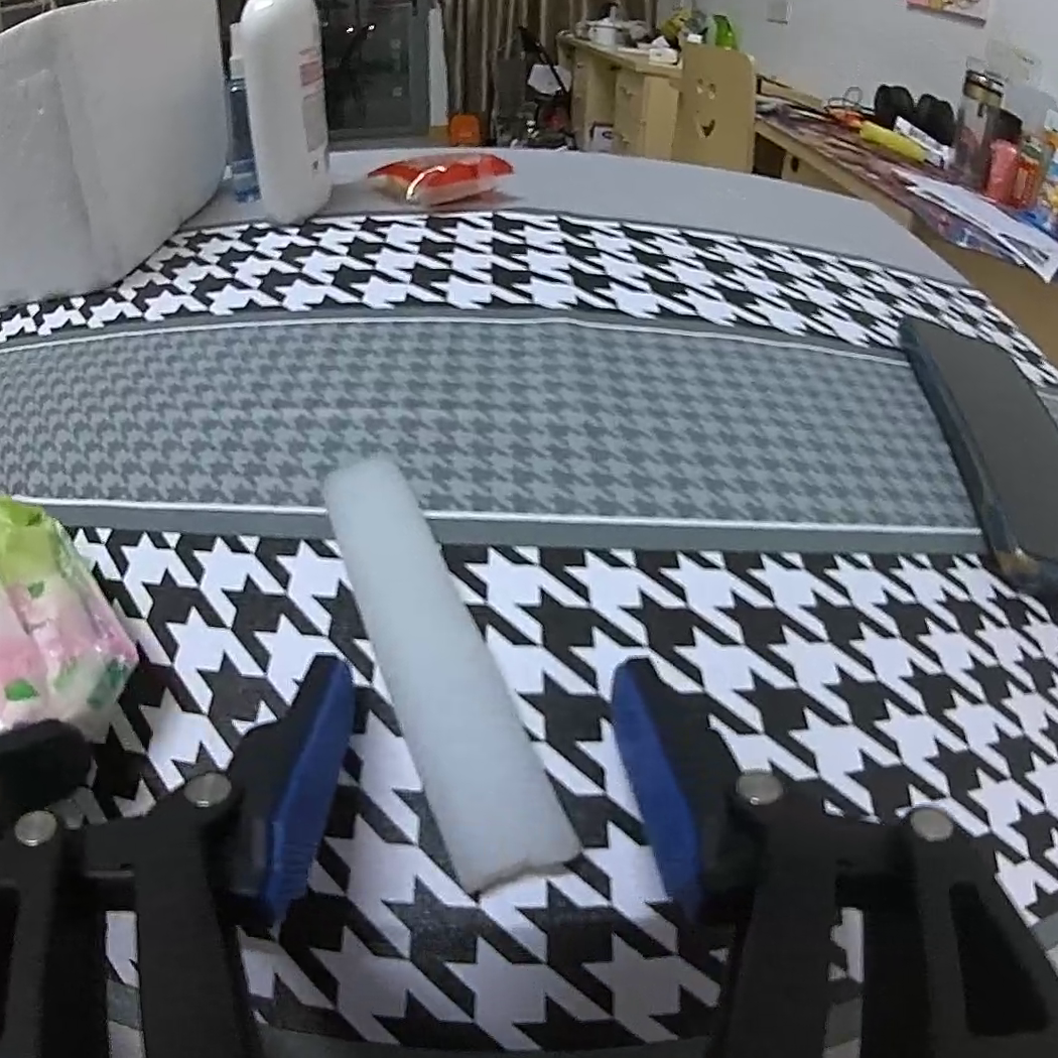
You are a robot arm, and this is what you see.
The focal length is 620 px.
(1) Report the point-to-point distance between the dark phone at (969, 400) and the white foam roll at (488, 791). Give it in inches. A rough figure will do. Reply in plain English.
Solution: It comes to 9 inches.
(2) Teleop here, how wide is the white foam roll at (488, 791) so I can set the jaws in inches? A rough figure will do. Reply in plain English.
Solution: roughly 1 inch
